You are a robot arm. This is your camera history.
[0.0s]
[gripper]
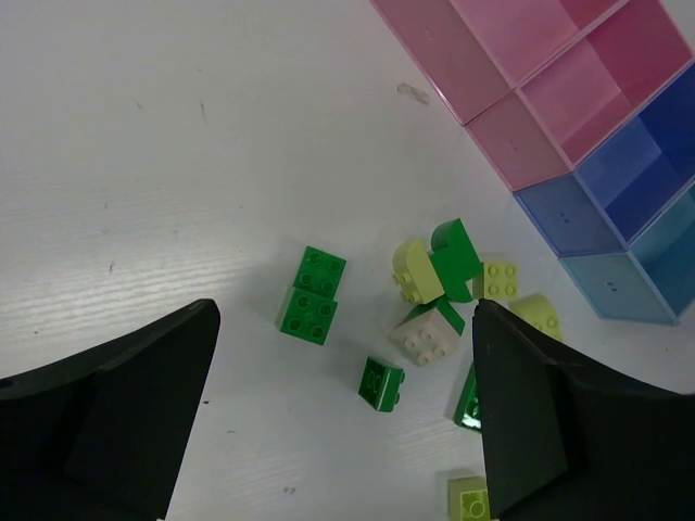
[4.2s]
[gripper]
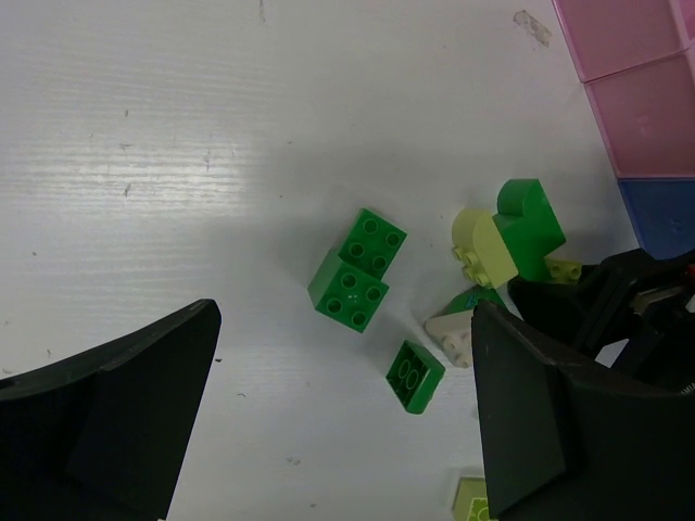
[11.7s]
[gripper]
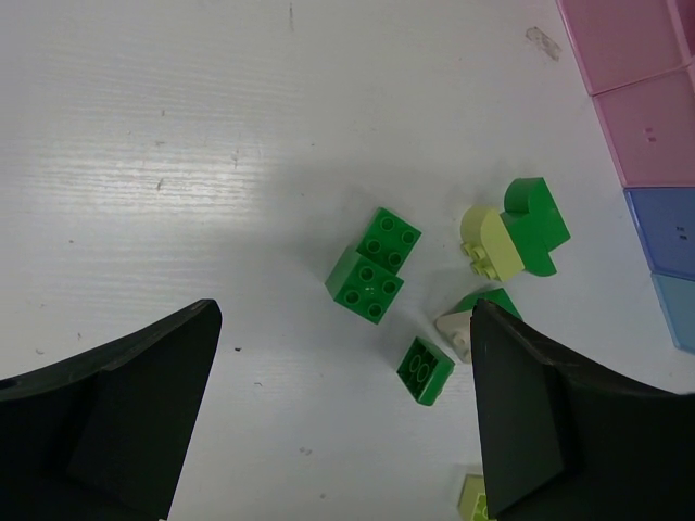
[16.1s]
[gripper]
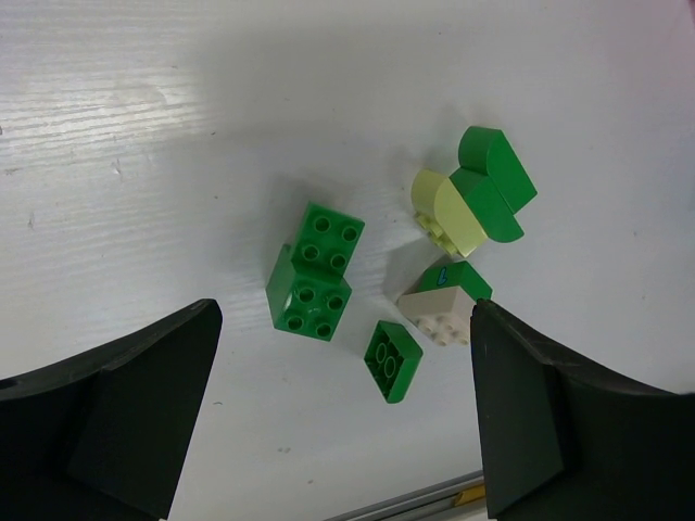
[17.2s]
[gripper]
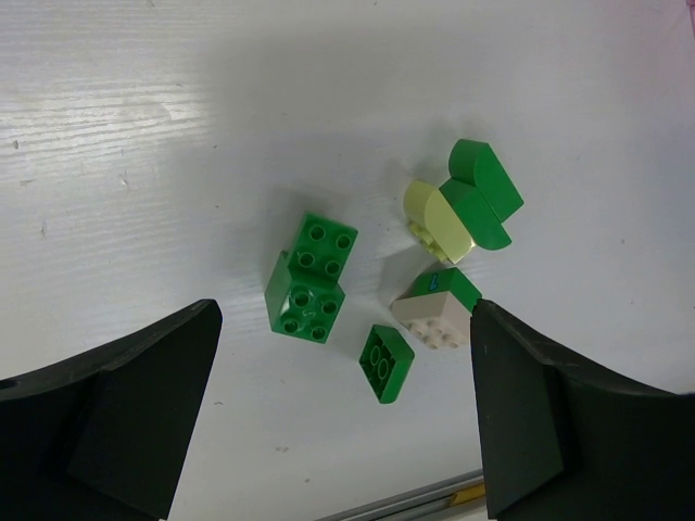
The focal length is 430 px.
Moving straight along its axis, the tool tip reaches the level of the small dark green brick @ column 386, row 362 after 4.5 cm.
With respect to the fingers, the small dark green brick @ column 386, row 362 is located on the right.
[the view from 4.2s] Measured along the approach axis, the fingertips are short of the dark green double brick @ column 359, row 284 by 6.0 cm.
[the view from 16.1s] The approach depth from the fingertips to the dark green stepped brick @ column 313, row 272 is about 5.5 cm.
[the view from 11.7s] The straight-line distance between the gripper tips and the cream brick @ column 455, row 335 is 16.3 cm.
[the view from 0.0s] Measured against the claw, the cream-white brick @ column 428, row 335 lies right.
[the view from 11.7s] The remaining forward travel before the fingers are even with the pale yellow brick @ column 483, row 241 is 10.7 cm.
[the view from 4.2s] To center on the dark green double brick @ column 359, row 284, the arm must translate right.
